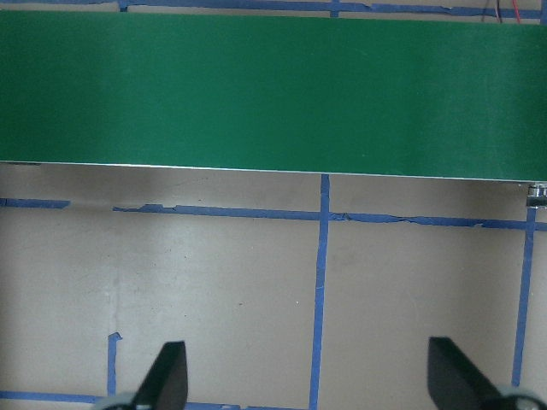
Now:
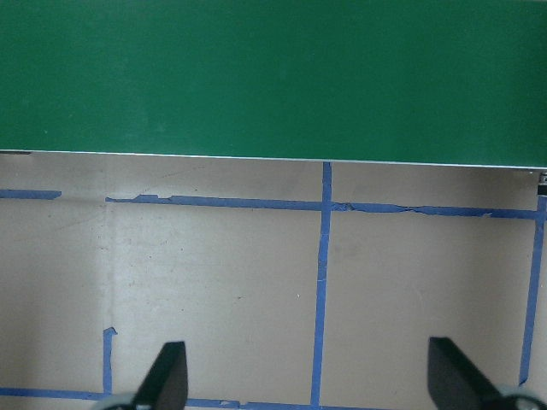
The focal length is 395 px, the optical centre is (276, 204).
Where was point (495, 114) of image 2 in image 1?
[484, 130]
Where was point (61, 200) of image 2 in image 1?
[69, 209]
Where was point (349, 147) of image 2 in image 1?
[346, 160]
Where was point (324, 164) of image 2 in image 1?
[322, 176]
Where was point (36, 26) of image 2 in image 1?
[50, 44]
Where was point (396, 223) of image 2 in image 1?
[391, 232]
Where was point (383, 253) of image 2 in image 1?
[379, 261]
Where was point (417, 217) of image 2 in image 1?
[412, 227]
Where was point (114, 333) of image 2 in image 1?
[119, 338]
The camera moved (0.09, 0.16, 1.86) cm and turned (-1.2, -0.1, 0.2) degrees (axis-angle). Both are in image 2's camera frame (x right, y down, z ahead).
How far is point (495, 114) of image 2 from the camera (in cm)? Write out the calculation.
In image 1: (484, 130)
Lens distortion: small
Corrected for the turn = (484, 130) rotated by (1.2, 0.1, -0.2) degrees = (485, 121)
Disparity in x = 485 − 495 = -10 px
Pixels from centre = 485 − 276 = 209 px
Depth = (focal length × move right − pixels from centre × move ahead) / disparity = (395 × 0.09 − 209 × 1.86) / (-10) = (35.55 − 388.74) / (-10) = -353.19 / (-10) = 35.3 cm
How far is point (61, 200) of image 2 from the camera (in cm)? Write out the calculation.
In image 1: (69, 209)
Lens distortion: small
Corrected for the turn = (69, 209) rotated by (1.2, 0.1, -0.2) degrees = (70, 201)
Disparity in x = 70 − 61 = 9 px, too small to triangulate
Depth ≈ 45.5 cm
